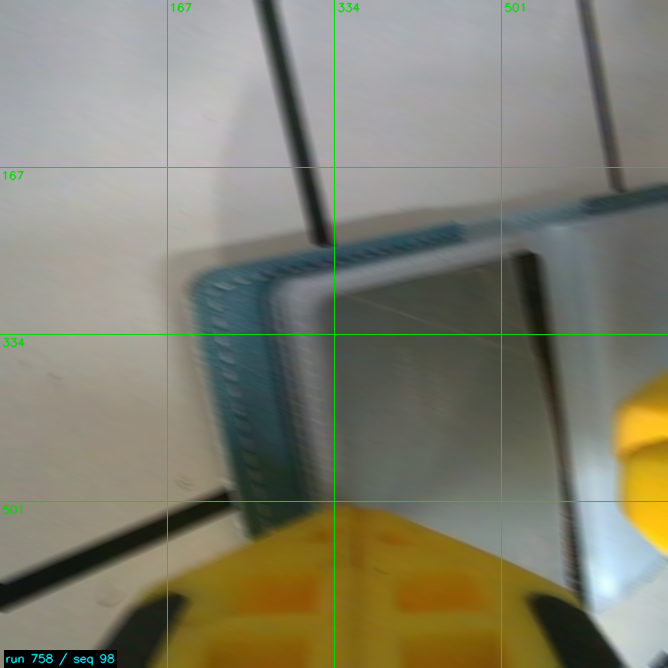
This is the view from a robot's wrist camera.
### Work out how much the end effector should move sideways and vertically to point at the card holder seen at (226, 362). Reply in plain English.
Shift 2.0 cm to the left and 2.9 cm up.

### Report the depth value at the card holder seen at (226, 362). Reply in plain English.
9.0 cm, roughly.

